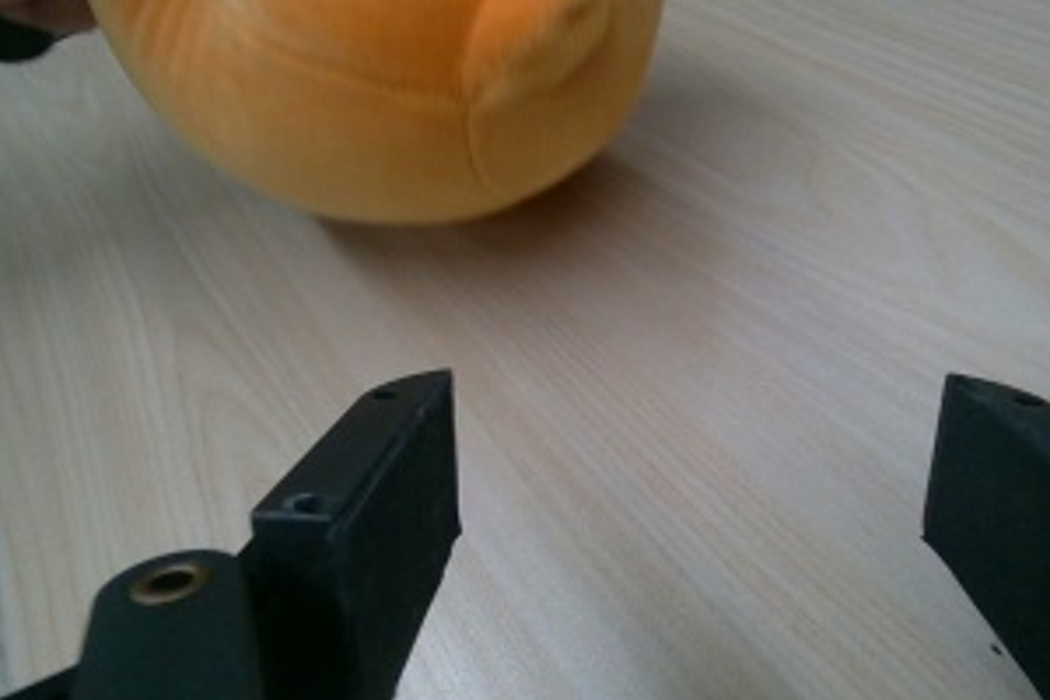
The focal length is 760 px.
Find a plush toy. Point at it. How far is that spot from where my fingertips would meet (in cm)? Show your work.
Where the fingertips would meet: pixel (678, 408), depth ≈ 11.2 cm
Plush toy: pixel (386, 50), depth ≈ 16.3 cm
Ahead = object depth - fingertip depth = 16.3 - 11.2 = 5.1 cm
Right of the fingertips ≈ -5.8 cm
Down from the fingertips ≈ -7.4 cm
Straight-line distance = √(ahead² + right² + down²) = √(5.1² + (-5.8)² + (-7.4)²) = 10.7 cm
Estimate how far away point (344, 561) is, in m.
0.065
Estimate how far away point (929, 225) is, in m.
0.200
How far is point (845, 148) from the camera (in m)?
0.226
